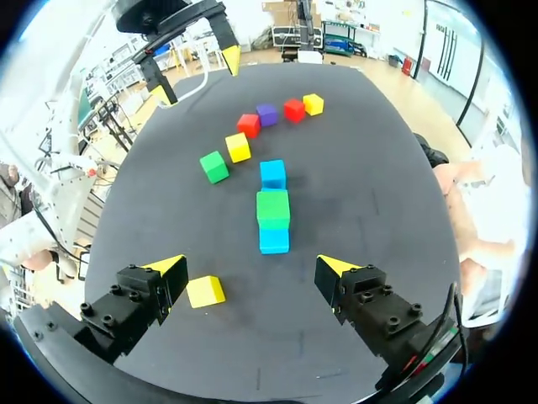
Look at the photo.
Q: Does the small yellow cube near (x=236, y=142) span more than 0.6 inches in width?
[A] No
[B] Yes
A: B
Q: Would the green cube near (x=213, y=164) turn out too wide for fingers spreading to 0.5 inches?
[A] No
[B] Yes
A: B
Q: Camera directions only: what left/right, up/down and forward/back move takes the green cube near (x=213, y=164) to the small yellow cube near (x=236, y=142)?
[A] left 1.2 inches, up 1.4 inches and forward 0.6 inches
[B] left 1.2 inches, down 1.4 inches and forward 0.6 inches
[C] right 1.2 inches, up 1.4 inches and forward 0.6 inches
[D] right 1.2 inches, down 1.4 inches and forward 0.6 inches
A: C
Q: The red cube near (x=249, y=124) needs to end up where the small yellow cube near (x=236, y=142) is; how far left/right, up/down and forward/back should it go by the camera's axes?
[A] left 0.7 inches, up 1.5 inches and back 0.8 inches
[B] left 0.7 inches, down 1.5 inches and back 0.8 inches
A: B
